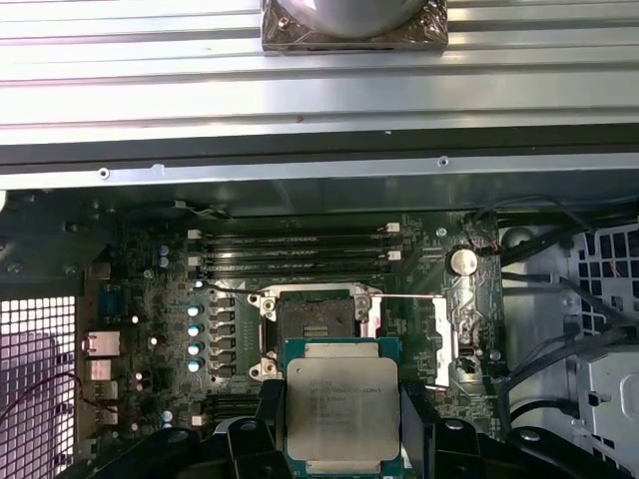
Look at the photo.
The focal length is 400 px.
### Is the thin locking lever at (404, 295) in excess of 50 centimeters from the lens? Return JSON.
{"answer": false}

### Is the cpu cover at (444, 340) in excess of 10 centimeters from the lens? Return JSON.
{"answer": true}

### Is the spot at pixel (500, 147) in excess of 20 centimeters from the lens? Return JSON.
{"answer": false}

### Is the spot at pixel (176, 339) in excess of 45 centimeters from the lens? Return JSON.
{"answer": false}

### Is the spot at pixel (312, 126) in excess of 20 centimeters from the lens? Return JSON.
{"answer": true}

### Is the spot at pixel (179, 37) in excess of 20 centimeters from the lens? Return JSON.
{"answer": true}

